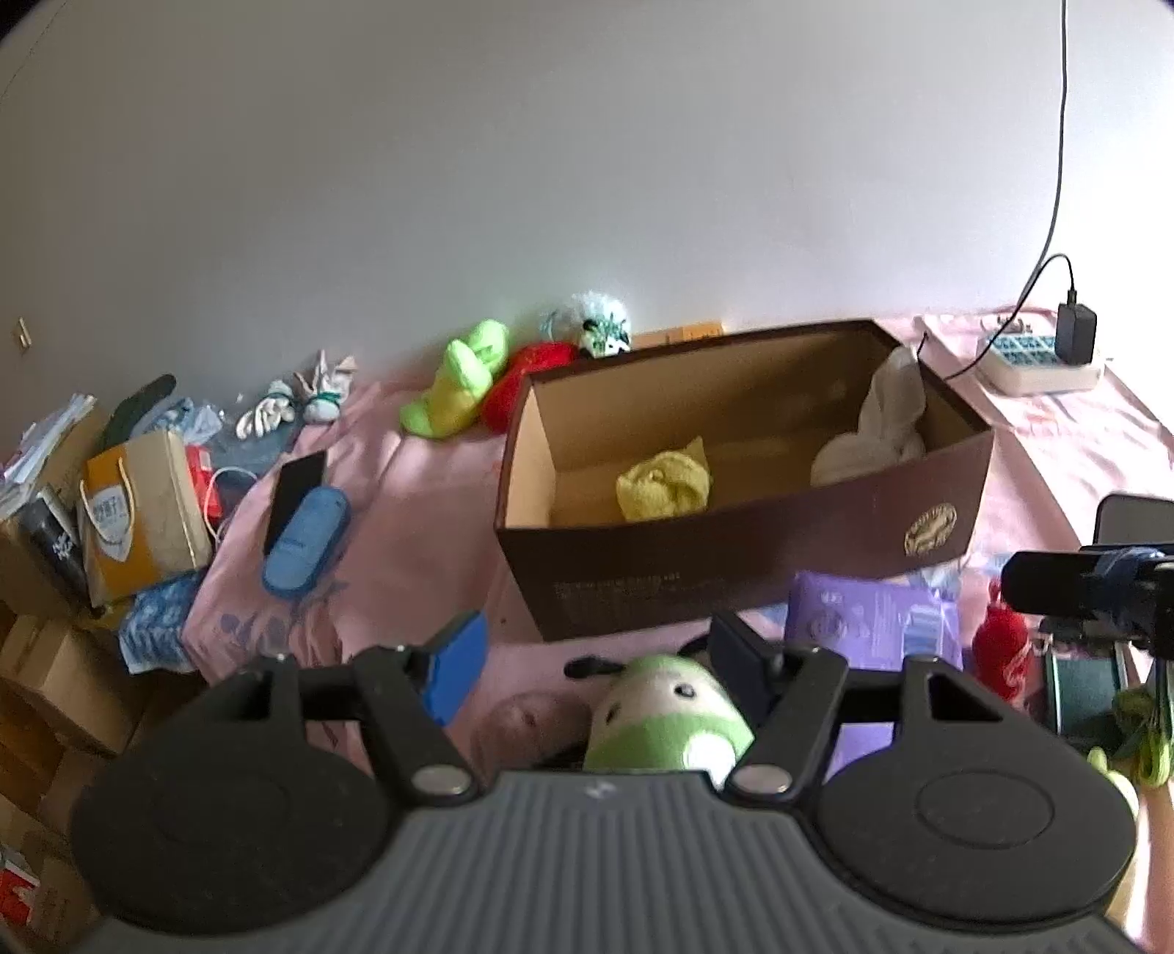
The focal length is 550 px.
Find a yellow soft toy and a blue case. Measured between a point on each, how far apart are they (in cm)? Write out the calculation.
Yellow soft toy: at (664, 486), depth ≈ 41.3 cm
Blue case: at (304, 539), depth ≈ 48.8 cm
Offset across the image ≈ 35.0 cm
Depth offset = 48.8 - 41.3 = 7.5 cm
Total distance = sqrt(offset across the image^2 + depth offset^2) = sqrt(35.0^2 + 7.5^2) = 35.8 cm
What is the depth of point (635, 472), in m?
0.43
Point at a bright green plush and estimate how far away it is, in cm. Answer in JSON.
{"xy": [461, 382], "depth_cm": 59.3}
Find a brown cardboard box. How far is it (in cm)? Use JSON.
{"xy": [742, 514], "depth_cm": 28.1}
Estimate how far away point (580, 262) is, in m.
0.66
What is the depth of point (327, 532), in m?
0.51
